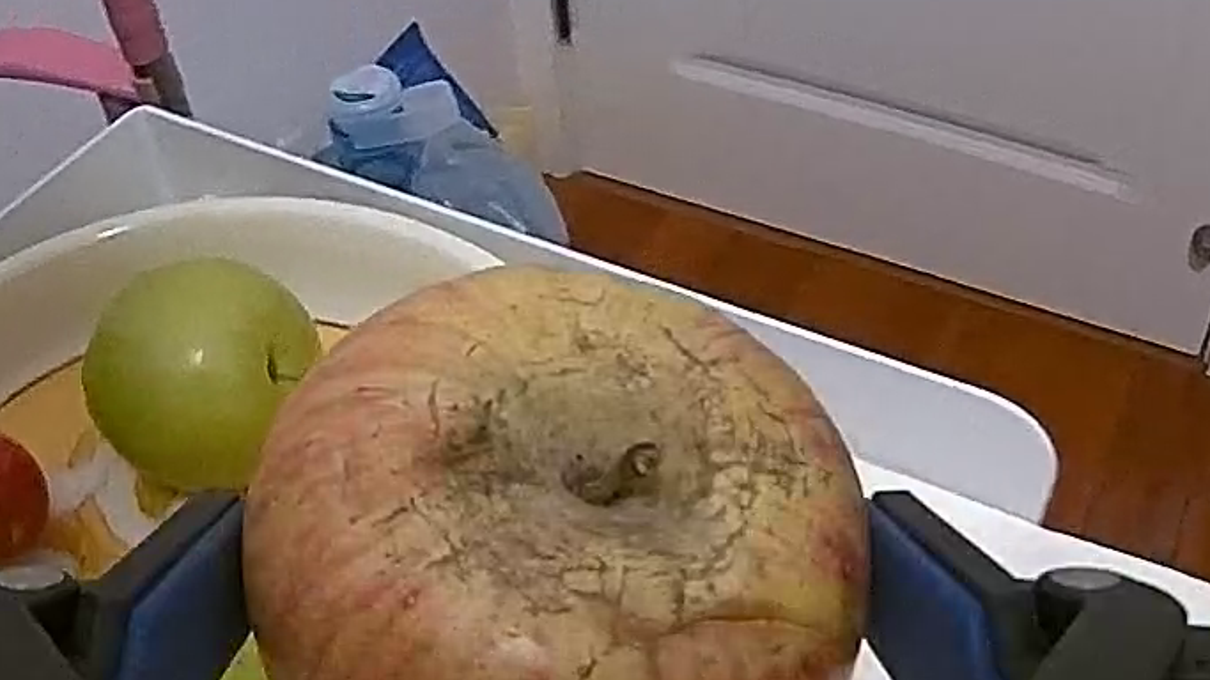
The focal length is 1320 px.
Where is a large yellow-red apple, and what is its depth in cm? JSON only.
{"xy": [551, 528], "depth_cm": 11.0}
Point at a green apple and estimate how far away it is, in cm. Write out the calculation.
Location: (197, 351)
Endpoints: (135, 468), (247, 263)
Span in pixels = sqrt((247 - 135)**2 + (468 - 263)**2) = 234 px
Actual span ~ 5.3 cm
Depth = focal length * actual span / span in pixels = 1320 * 5.3 / 234 = 29.9 cm
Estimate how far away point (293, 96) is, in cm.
120.4
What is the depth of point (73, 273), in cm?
33.7
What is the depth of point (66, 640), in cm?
9.4
